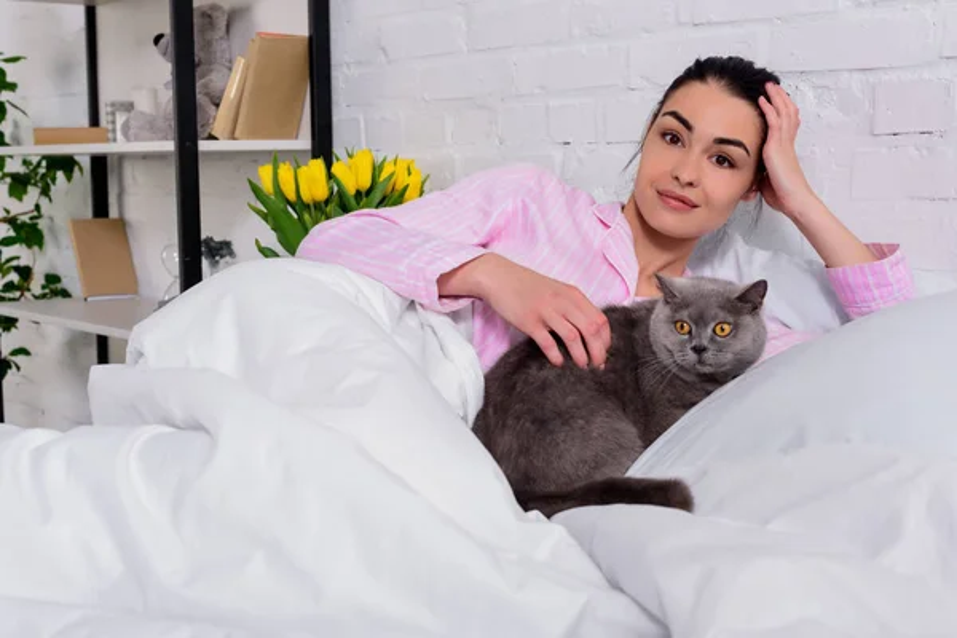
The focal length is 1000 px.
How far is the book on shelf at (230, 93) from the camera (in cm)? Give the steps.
Edge pixels: (237, 56), (220, 140)
Real size ~ 19.5 cm
Size in pixels = sqrt((237 - 220)**2 + (140 - 56)**2) = 86 px
Distance = focal length * real size / size in pixels = 1000 * 19.5 / 86 = 226.7 cm
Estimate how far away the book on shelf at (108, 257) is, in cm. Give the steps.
Edge pixels: (97, 217), (111, 296)
Real size ~ 23.0 cm
Size in pixels = sqrt((111 - 97)**2 + (296 - 217)**2) = 80 px
Distance = focal length * real size / size in pixels = 1000 * 23.0 / 80 = 287.5 cm
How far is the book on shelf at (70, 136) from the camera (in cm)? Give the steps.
Edge pixels: (32, 136), (107, 135)
Real size ~ 19.7 cm
Size in pixels = sqrt((107 - 32)**2 + (136 - 135)**2) = 75 px
Distance = focal length * real size / size in pixels = 1000 * 19.7 / 75 = 262.7 cm
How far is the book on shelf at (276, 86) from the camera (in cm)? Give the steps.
Edge pixels: (282, 33), (264, 140)
Real size ~ 25.0 cm
Size in pixels = sqrt((282 - 264)**2 + (140 - 33)**2) = 109 px
Distance = focal length * real size / size in pixels = 1000 * 25.0 / 109 = 229.4 cm
